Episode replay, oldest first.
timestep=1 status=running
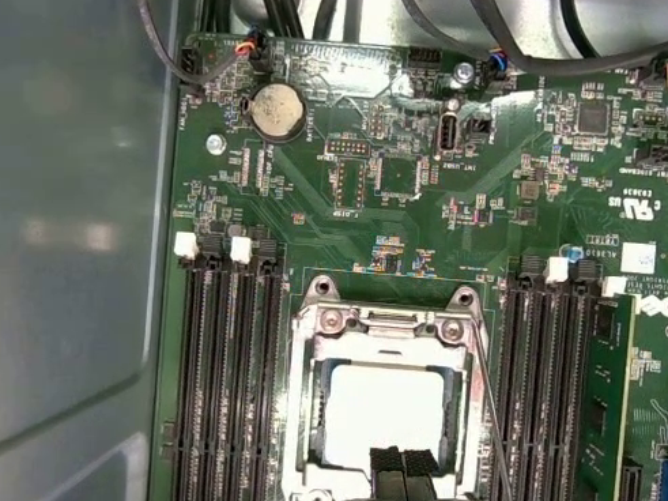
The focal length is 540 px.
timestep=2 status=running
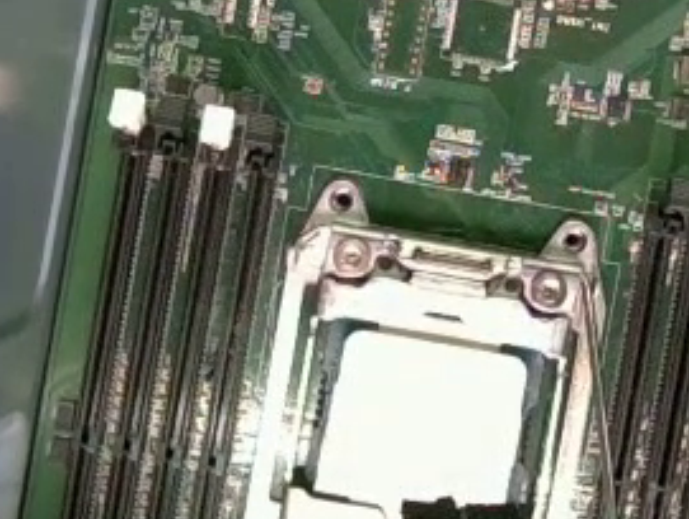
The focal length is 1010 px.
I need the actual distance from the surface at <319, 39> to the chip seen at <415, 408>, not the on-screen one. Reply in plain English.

About 8.9 cm apart.

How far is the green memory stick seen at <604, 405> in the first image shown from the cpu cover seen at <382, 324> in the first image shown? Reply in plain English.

Straight line: 8.4 cm.

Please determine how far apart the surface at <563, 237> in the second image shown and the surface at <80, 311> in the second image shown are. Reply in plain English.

About 11.6 cm apart.

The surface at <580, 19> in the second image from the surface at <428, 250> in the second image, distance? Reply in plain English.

Just about 6.6 cm.

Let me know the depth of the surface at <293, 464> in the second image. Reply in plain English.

The depth is 24.3 cm.

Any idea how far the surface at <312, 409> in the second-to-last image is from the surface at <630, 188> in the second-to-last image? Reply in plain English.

15.1 cm

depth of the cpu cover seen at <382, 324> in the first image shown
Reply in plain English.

20.4 cm, roughly.

